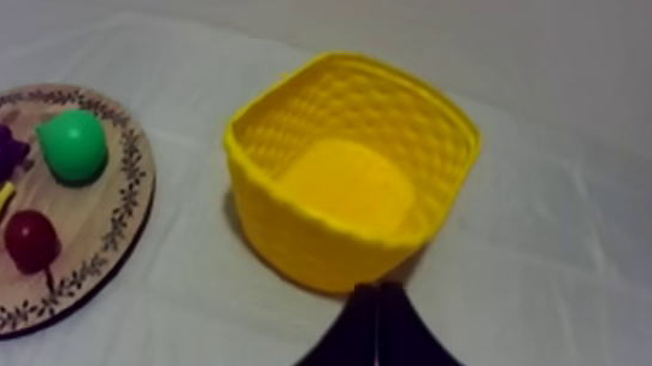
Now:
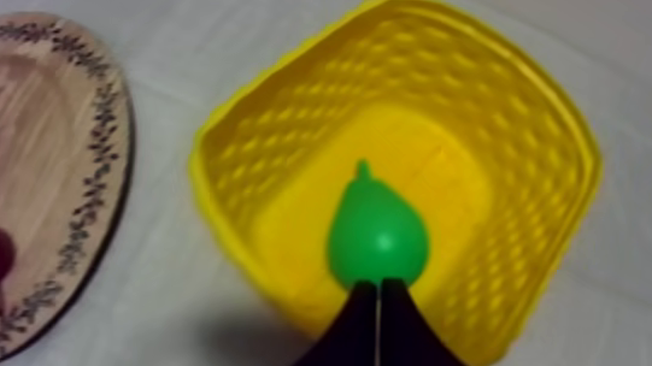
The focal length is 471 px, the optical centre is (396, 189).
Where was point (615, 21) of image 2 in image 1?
[488, 68]
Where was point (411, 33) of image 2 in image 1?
[343, 80]
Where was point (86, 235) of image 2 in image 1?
[125, 225]
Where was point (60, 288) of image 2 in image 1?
[105, 261]
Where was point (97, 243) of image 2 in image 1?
[134, 230]
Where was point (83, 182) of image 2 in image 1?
[119, 192]
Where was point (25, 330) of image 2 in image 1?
[74, 294]
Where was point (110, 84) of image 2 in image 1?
[131, 130]
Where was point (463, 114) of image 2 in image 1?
[384, 137]
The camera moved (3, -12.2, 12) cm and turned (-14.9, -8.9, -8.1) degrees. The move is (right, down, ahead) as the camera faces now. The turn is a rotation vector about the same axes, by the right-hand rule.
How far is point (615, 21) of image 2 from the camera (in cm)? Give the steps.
In image 1: (488, 68)
Lens distortion: too large to triangulate
Depth by eye ≈ 41.7 cm
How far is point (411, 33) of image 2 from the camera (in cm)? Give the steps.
In image 1: (343, 80)
Lens distortion: too large to triangulate
Depth by eye ≈ 30.2 cm
